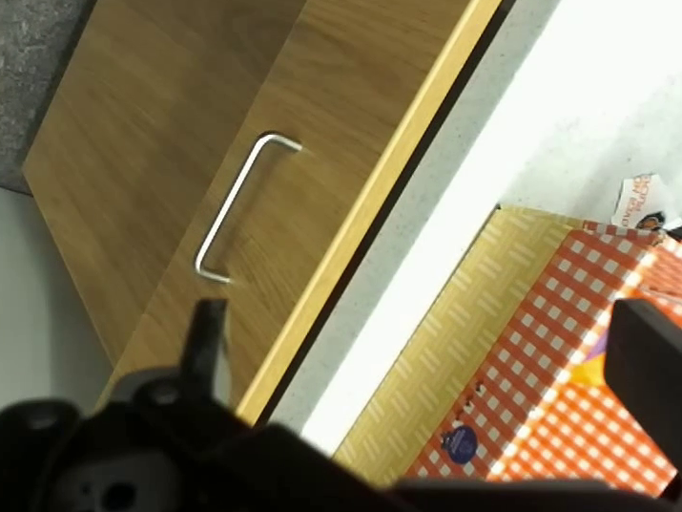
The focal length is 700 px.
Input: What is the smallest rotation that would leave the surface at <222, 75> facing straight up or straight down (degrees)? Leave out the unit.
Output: 90
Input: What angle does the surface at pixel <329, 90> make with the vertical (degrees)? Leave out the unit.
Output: 2
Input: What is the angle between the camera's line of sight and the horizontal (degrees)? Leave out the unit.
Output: 46
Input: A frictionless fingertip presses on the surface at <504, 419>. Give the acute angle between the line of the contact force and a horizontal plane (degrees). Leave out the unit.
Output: 6
